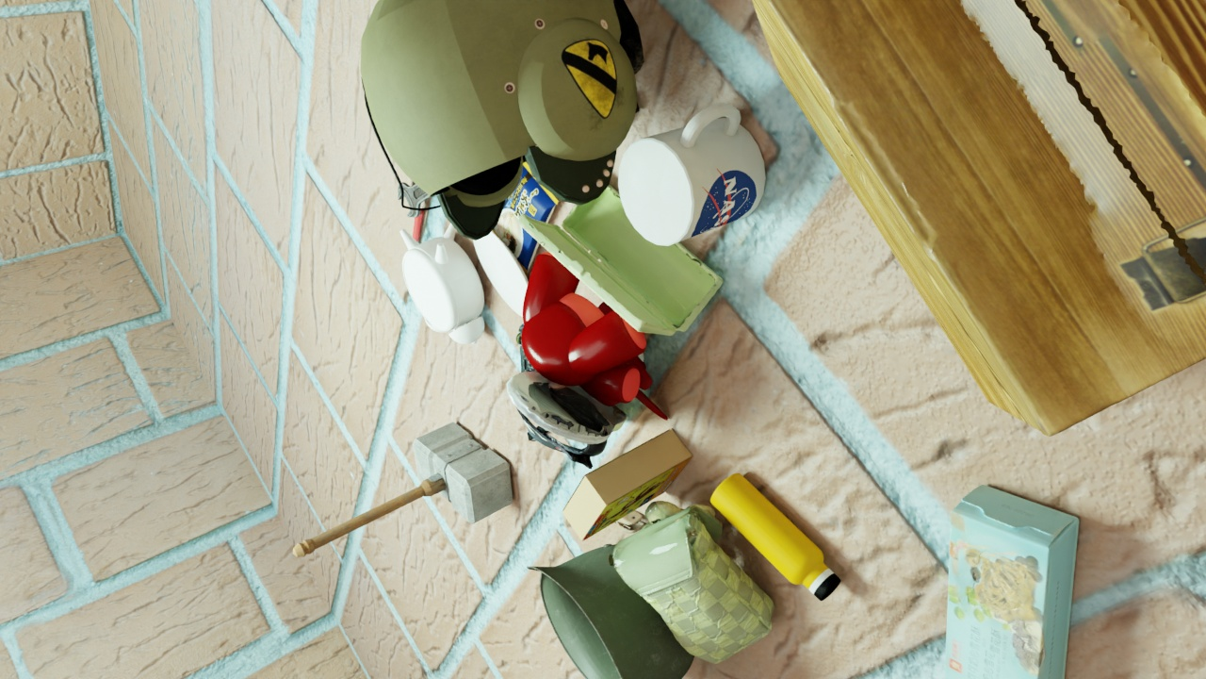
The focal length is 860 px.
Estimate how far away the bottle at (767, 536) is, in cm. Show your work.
Edges: (720, 483), (832, 592)
Physical size ~ 15.5 cm
Size in the image = sqrt((832 - 720)**2 + (592 - 483)**2) = 156 px
Depth = focal length * physical size / size in the image = 860 * 15.5 / 156 = 85.4 cm
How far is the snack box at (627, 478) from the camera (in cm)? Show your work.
Edges: (565, 520), (688, 449)
Physical size ~ 15.7 cm
Size in the image = sqrt((688 - 565)**2 + (520 - 449)**2) = 142 px
Depth = focal length * physical size / size in the image = 860 * 15.7 / 142 = 95.1 cm
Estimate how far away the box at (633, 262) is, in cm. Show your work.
Edges: (522, 215), (668, 336)
Physical size ~ 18.4 cm
Size in the image = sqrt((668 - 522)**2 + (336 - 215)**2) = 190 px
Depth = focal length * physical size / size in the image = 860 * 18.4 / 190 = 83.3 cm
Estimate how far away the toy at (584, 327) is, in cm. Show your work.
Edges: (525, 295), (668, 418)
Physical size ~ 19.9 cm
Size in the image = sqrt((668 - 525)**2 + (418 - 295)**2) = 189 px
Depth = focal length * physical size / size in the image = 860 * 19.9 / 189 = 90.6 cm
